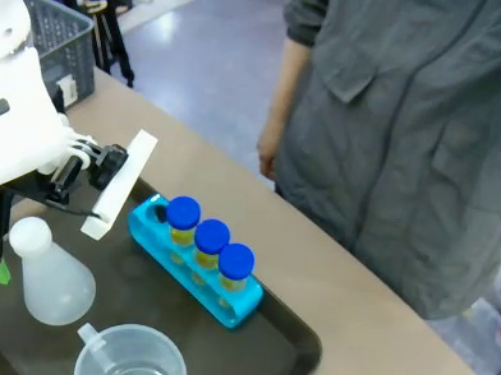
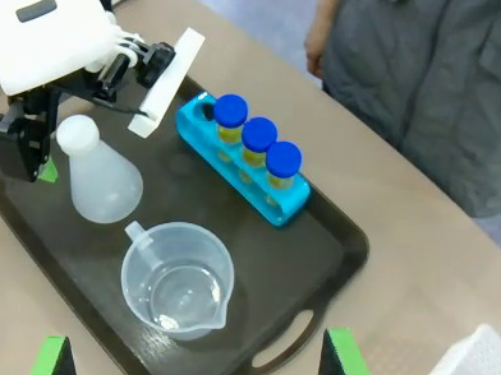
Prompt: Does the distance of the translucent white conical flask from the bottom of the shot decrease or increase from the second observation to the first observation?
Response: decrease

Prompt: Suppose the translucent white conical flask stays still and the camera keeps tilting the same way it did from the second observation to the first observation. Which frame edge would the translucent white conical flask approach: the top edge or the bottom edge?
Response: the bottom edge

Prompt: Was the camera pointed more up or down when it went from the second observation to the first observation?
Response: up

